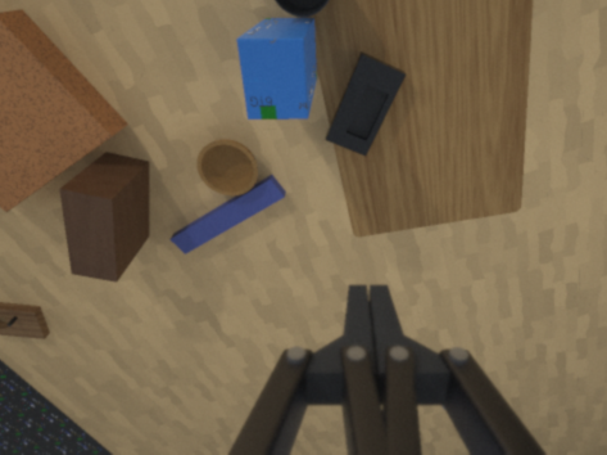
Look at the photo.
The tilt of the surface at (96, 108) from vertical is 0°.
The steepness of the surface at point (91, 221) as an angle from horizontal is 0°.
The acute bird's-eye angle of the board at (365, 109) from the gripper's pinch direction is 67°.
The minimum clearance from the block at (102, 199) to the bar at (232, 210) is 2.9 cm.
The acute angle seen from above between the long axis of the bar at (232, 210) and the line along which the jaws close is 32°.
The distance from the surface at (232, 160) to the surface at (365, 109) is 15.4 cm.
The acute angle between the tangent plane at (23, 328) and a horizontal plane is 0°.
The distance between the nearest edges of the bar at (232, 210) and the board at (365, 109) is 7.7 cm.
